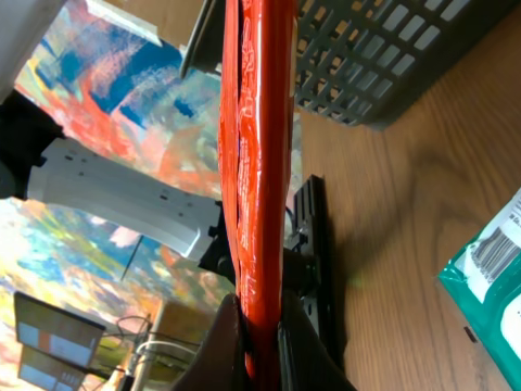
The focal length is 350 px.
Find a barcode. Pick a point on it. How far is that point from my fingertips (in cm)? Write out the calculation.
Where the fingertips would meet: at (253, 323), depth ≈ 9.5 cm
Barcode: at (497, 250), depth ≈ 23.4 cm
Forward = object depth - fingertip depth = 23.4 - 9.5 = 13.9 cm
Right of the fingertips ≈ 16.3 cm
Down from the fingertips ≈ 0.3 cm
Total distance = √(forward² + right² + down²) = √(13.9² + 16.3² + 0.3²) = 21.4 cm
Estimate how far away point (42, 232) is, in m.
1.42
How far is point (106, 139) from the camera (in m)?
1.07
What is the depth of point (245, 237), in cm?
7.8
